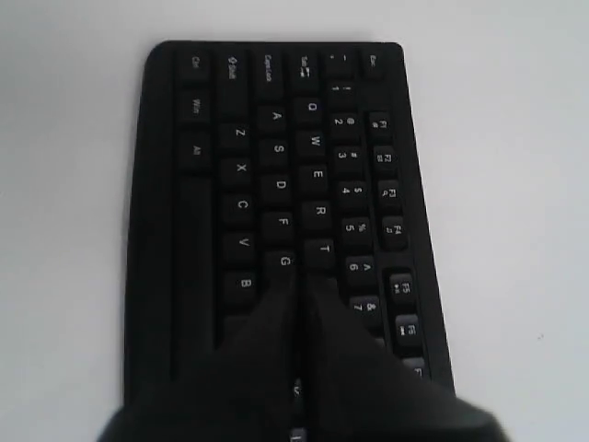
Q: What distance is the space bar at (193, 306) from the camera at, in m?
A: 0.201 metres
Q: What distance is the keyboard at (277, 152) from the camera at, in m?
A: 0.225 metres
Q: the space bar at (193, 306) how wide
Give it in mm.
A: 17 millimetres
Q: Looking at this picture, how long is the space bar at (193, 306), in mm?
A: 83 millimetres
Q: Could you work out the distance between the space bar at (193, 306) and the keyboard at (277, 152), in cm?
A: 8.3 centimetres
